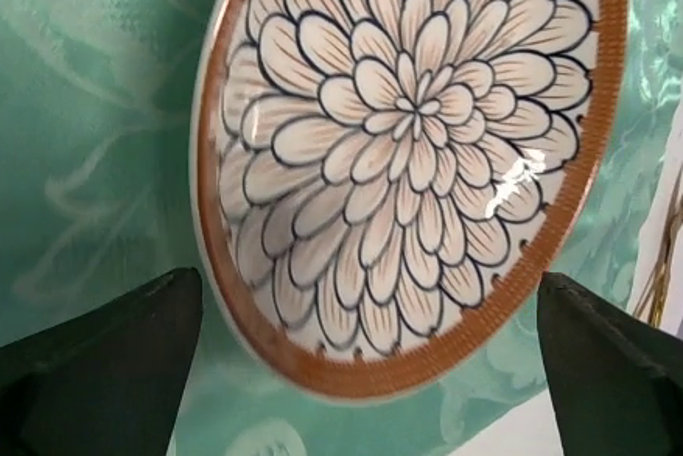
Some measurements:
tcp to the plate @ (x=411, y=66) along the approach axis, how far 9.5 cm.
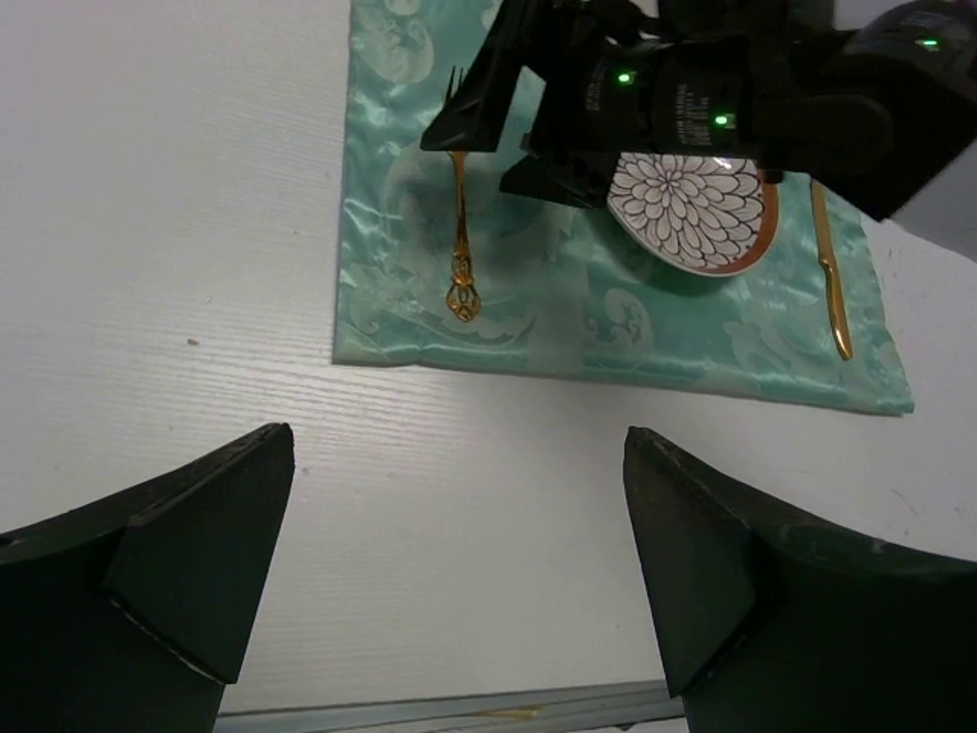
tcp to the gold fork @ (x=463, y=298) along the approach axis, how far 23.6 cm.
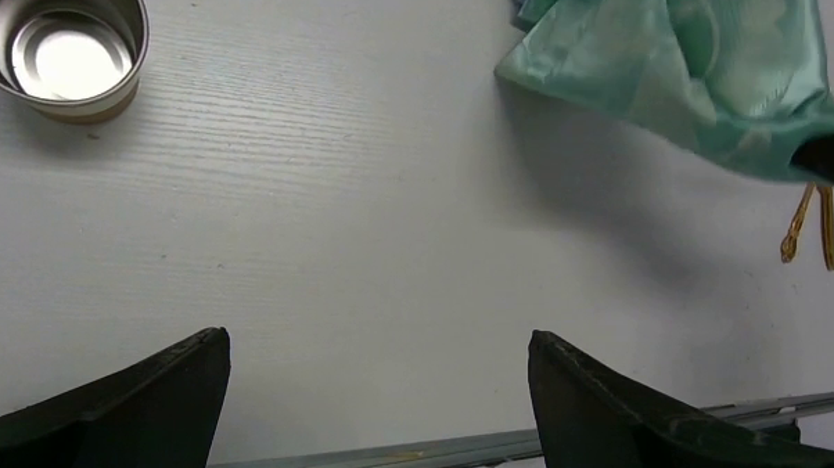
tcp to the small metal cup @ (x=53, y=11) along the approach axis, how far 22.4 cm.
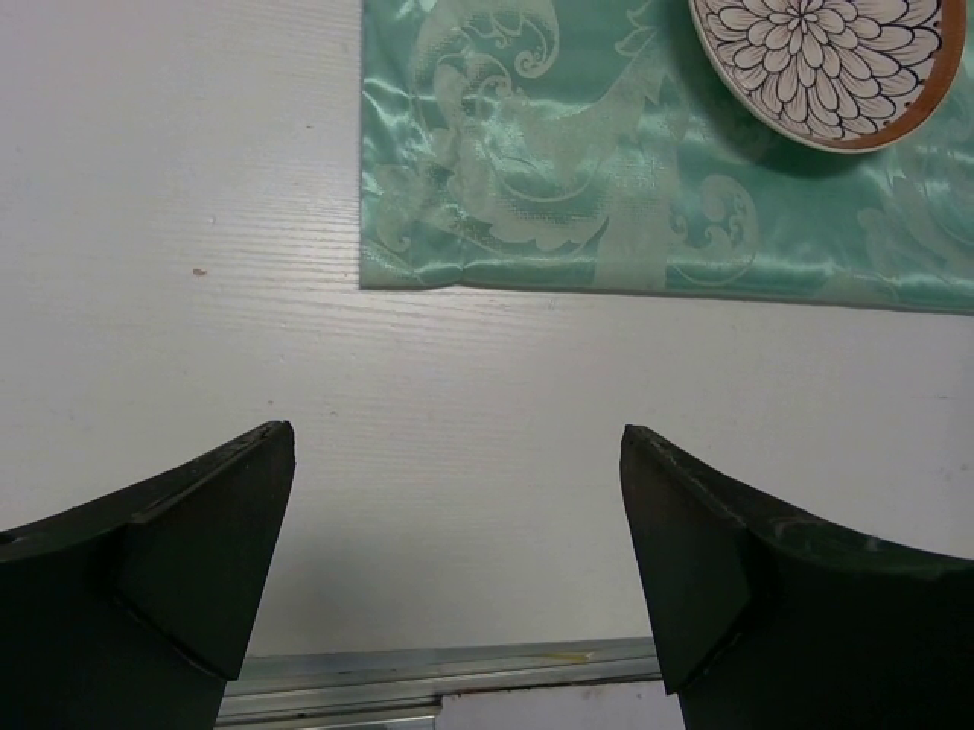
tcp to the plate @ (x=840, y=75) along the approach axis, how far 33.3 cm.
